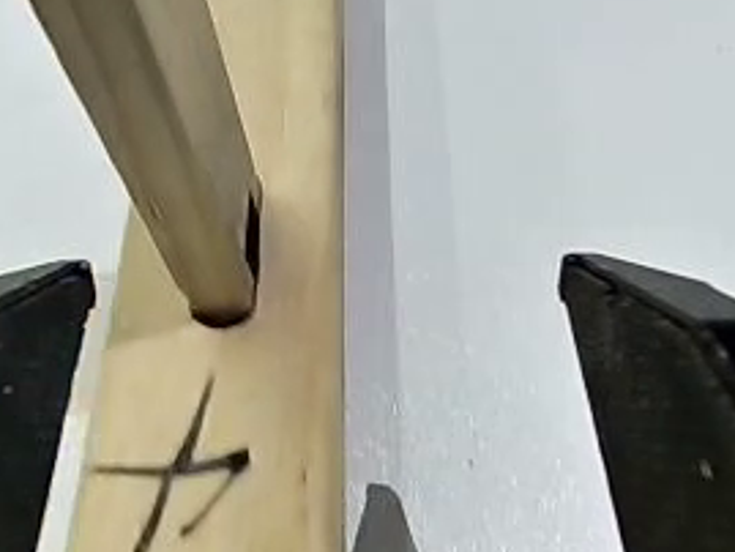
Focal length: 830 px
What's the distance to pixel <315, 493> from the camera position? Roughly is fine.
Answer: Somewhere near 11 cm.
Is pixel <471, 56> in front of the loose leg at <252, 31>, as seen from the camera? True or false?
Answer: False.
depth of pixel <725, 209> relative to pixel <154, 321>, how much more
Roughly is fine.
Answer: Roughly 5 cm farther from the camera.
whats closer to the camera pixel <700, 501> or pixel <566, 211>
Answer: Pixel <700, 501> is closer.
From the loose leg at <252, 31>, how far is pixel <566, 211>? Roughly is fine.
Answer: approx 7 cm
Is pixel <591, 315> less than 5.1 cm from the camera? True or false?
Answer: False.
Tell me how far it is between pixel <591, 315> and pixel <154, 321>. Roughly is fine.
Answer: Roughly 6 cm in a straight line.
